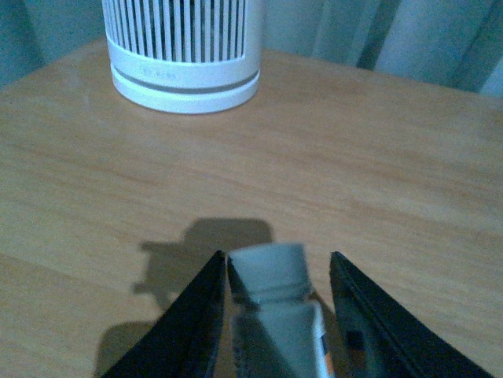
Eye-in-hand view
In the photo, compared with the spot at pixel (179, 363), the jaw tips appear higher.
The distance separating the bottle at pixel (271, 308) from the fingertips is 1.8 centimetres.
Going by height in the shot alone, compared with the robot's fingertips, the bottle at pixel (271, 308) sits lower.
